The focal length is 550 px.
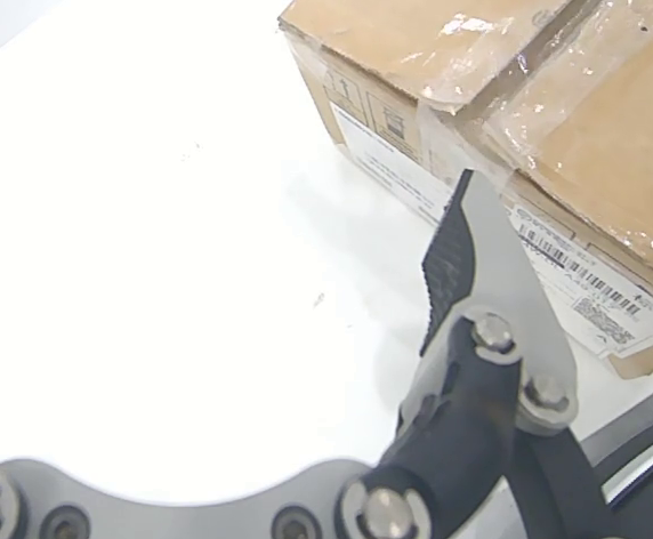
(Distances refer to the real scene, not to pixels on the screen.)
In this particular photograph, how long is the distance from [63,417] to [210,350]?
13.5cm

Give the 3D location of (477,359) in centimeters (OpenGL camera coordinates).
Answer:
(2.2, -1.3, -9.3)

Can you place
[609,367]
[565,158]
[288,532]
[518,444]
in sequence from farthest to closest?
[609,367] → [565,158] → [518,444] → [288,532]

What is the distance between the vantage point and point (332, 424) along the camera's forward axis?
1.298 feet

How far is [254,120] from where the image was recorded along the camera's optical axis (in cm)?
45.5

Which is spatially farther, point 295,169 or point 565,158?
point 295,169

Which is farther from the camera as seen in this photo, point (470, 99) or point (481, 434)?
point (470, 99)

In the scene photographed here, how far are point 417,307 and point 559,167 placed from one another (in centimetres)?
18.2

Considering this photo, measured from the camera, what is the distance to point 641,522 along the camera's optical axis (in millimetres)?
679

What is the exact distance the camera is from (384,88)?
0.26 m

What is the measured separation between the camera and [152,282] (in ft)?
1.44

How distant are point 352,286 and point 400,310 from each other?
0.04 metres

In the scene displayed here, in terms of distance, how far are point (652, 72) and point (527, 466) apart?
20.4cm

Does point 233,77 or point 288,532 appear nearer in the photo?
point 288,532

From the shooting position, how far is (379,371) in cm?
39.8

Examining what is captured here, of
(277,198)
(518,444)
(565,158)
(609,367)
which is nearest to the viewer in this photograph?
(518,444)

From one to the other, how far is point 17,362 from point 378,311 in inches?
11.88

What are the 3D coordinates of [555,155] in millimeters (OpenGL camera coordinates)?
(90, 46, -237)

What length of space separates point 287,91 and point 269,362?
21.9 centimetres

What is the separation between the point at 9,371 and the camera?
44.4cm

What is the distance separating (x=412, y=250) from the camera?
1.349 feet

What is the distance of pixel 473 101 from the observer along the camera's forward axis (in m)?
0.24

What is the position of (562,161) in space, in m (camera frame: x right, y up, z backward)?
(0.092, 0.043, -0.237)
